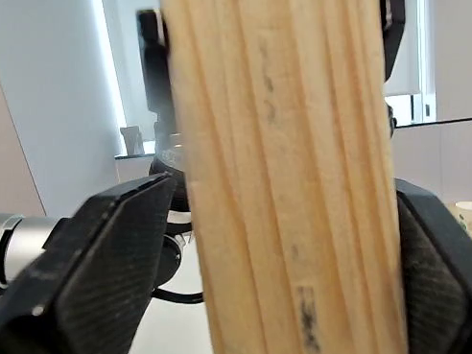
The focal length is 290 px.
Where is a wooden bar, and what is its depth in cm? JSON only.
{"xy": [270, 11], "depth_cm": 6.4}
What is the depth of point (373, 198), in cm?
6.5
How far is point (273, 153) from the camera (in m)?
0.07
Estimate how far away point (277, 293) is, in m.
0.07
